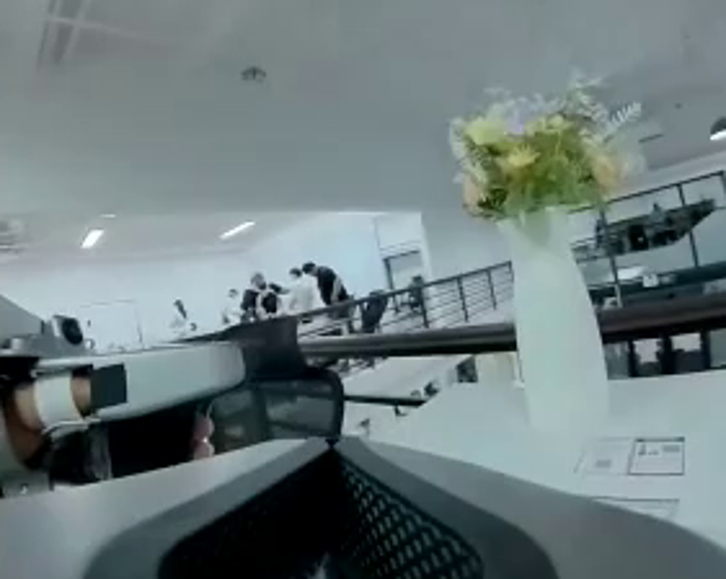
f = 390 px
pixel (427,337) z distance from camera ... 119.6 cm.
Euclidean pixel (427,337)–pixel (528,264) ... 81.3 cm.
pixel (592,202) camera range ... 36.3 cm.
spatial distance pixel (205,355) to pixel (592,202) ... 38.0 cm.
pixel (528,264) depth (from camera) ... 40.3 cm.
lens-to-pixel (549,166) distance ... 34.9 cm.
